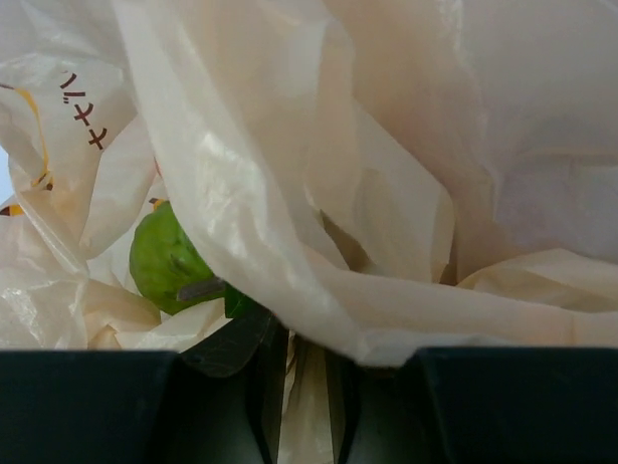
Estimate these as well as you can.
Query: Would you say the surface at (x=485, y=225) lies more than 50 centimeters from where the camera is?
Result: no
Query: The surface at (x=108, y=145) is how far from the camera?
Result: 29.1 centimeters
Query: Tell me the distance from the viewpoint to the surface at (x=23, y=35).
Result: 31.8 centimeters
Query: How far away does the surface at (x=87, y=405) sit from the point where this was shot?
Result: 3.1 centimeters
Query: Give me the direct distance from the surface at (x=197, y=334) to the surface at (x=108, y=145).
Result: 19.2 centimeters
